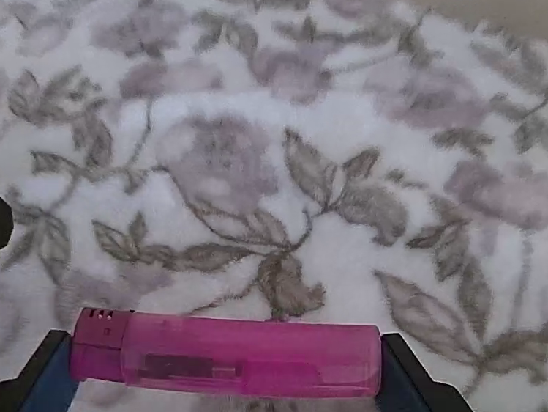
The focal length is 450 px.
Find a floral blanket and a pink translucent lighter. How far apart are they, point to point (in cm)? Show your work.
Floral blanket: pixel (189, 138), depth ≈ 24.2 cm
Pink translucent lighter: pixel (181, 354), depth ≈ 10.7 cm
Offset in the image plane ≈ 7.5 cm
Depth offset = 24.2 - 10.7 = 13.5 cm
Total distance = sqrt(offset in the image plane^2 + depth offset^2) = sqrt(7.5^2 + 13.5^2) = 15.4 cm
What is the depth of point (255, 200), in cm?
21.9
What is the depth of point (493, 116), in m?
0.227
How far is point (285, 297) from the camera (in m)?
0.192
